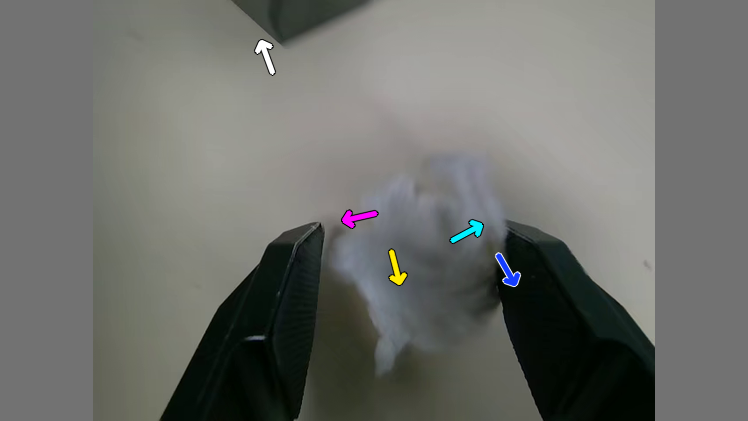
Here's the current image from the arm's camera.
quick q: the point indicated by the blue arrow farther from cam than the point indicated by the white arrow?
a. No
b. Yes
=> a
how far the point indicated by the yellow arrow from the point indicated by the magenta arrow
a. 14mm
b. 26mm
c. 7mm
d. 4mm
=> b
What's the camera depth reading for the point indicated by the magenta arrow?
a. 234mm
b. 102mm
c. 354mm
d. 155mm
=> b
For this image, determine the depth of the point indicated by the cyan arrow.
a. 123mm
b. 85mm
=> b
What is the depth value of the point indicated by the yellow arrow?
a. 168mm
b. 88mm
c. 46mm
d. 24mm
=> b
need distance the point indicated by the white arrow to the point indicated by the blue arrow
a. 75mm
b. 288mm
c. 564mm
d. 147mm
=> d
